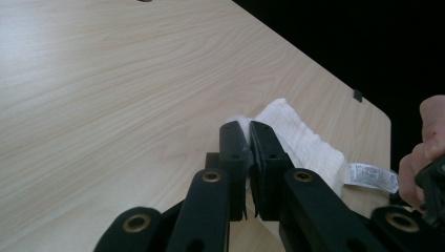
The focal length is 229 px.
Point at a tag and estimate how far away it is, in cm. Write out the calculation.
Position in the image: (370, 176)
Opposite edges: (370, 187), (374, 166)
Size in the image = sqrt((374 - 370)^2 + (187 - 166)^2) = 21 px
Real size ≈ 3.0 cm
Distance from the camera = focal length * real size / size in the image = 229 * 3.0 / 21 = 32.7 cm
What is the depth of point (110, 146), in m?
0.20
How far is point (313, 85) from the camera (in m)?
0.44
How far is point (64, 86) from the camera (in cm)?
22.3
